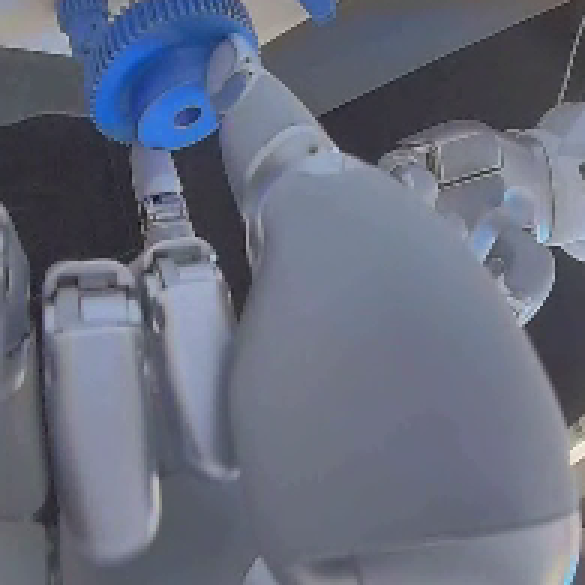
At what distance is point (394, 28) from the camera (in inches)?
13.92

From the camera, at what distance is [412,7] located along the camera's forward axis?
12.33 inches

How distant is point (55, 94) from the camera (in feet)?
0.69

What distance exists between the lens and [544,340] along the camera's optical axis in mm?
1147

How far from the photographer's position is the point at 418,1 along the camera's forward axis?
30.3 cm

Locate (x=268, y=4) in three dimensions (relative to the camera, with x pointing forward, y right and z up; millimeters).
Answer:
(218, -13, 138)

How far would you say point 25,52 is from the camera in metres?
0.15

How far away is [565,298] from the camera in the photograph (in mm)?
1134

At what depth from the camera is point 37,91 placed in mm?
195

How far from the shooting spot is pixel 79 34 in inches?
5.13
